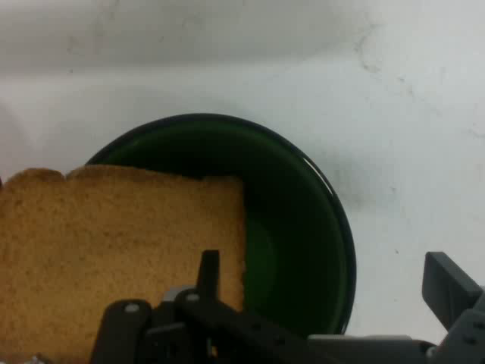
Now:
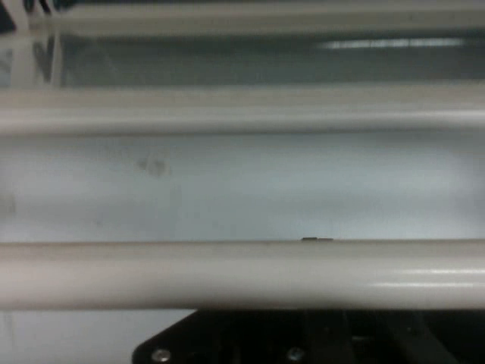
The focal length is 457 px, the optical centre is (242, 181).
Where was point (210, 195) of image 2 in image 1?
out of view
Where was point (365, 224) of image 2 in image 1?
out of view
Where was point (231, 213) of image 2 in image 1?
out of view
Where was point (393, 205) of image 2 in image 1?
out of view
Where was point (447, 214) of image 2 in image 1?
out of view
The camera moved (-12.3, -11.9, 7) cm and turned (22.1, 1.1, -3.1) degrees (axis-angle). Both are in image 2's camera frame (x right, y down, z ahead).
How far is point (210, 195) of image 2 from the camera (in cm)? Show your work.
Match in image 1: out of view, so can't triangulate
Depth by eye ≈ 31.5 cm
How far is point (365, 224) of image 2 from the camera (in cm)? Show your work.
Match in image 1: out of view, so can't triangulate
Depth by eye ≈ 30.5 cm
